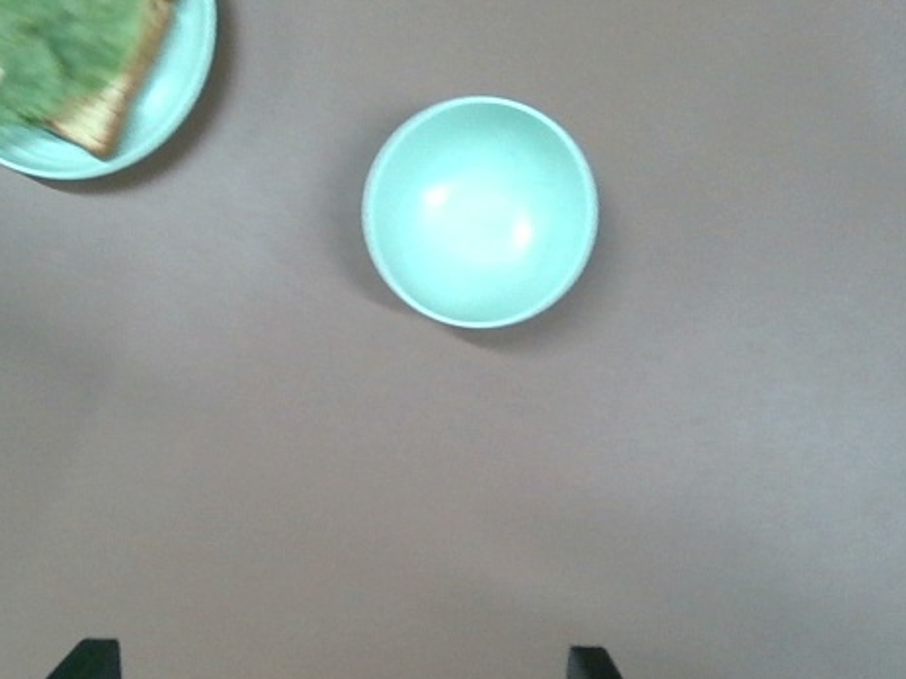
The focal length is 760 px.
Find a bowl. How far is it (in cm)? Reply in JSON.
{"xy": [479, 211], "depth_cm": 48.8}
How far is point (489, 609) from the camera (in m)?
0.519
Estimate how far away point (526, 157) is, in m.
0.467
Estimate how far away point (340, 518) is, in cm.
52.0
